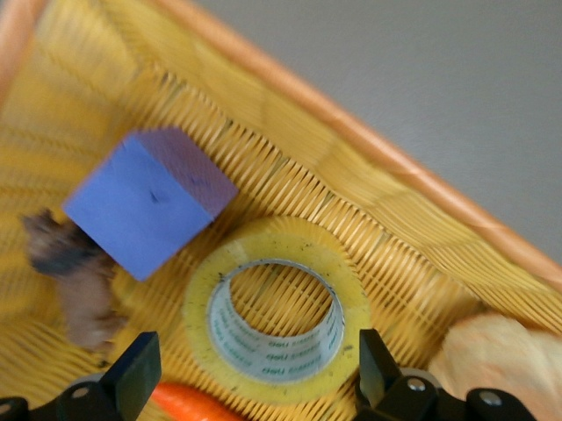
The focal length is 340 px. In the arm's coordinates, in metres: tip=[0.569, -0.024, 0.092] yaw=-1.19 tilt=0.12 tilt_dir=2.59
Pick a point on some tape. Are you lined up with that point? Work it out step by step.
Tape: at (262, 367)
Going straight down, the gripper lands at: (277, 274)
Error right in the image ≈ -0.008 m
Error up in the image ≈ -0.052 m
Image right, in the arm's axes = (cos(yaw), sin(yaw)) = (cos(-1.19), sin(-1.19)) = (0.372, -0.928)
Image up, in the arm's axes = (-sin(yaw), cos(yaw)) = (0.928, 0.372)
Move = error right × image right + error up × image up = -0.008 × (0.372, -0.928) + (-0.052) × (0.928, 0.372) = (-0.051, -0.012) m
Goal = tip + move = (0.569, -0.024) + (-0.051, -0.012) = (0.518, -0.036) m
Length of the move = √((-0.051)² + (-0.012)²) = 0.052 m
Lined up (within 0.02 m)? 0.052 ≥ 0.02, so no
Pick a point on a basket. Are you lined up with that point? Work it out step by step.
Basket: at (94, 70)
Going straight down, the gripper lands at: (277, 274)
Error right in the image ≈ -0.105 m
Error up in the image ≈ 0.136 m
Image right, in the arm's axes = (cos(yaw), sin(yaw)) = (cos(-1.19), sin(-1.19)) = (0.372, -0.928)
Image up, in the arm's axes = (-sin(yaw), cos(yaw)) = (0.928, 0.372)
Move = error right × image right + error up × image up = -0.105 × (0.372, -0.928) + 0.136 × (0.928, 0.372) = (0.087, 0.148) m
Goal = tip + move = (0.569, -0.024) + (0.087, 0.148) = (0.656, 0.124) m
Length of the move = √(0.087² + 0.148²) = 0.172 m
Lined up (within 0.02 m)? 0.172 ≥ 0.02, so no
